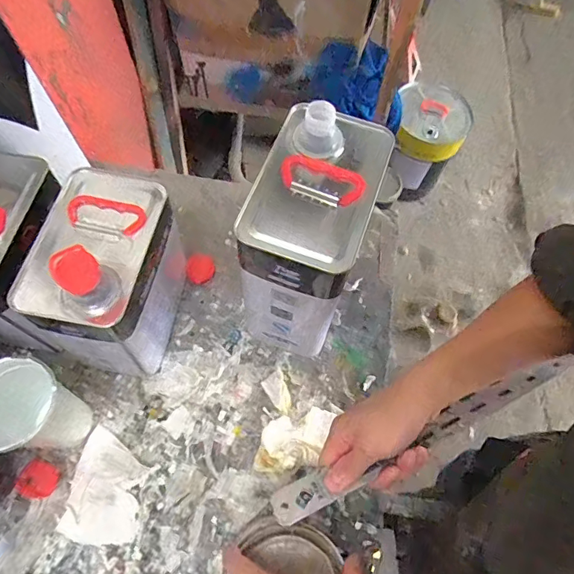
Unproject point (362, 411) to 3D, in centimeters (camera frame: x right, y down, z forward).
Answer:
(7.0, 11.5, 42.1)

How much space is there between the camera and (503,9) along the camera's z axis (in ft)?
6.657

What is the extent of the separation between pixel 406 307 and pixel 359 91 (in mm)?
563

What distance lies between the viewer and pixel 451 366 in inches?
15.94

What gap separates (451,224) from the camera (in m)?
1.667

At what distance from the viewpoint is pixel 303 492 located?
16.36 inches

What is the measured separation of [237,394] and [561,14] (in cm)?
244.4

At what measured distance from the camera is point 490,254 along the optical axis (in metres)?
1.646

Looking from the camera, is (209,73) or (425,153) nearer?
(209,73)

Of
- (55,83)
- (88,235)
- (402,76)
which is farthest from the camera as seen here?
(402,76)

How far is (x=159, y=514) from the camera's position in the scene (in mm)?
516

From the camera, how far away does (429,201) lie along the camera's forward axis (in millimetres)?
1666

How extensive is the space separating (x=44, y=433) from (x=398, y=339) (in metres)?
0.847

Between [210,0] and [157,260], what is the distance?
1.717ft

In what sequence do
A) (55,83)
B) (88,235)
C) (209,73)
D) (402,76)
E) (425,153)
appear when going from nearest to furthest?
(88,235)
(55,83)
(209,73)
(425,153)
(402,76)

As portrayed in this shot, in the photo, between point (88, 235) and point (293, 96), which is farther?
point (293, 96)

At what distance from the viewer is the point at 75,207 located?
456mm

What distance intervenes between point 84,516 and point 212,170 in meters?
1.161

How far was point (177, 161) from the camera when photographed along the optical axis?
105.9 cm

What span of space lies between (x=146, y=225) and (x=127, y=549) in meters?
0.349

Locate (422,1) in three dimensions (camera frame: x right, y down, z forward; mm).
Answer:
(662, -1390, 2116)

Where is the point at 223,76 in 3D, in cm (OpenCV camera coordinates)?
(-12.9, -42.9, 90.0)
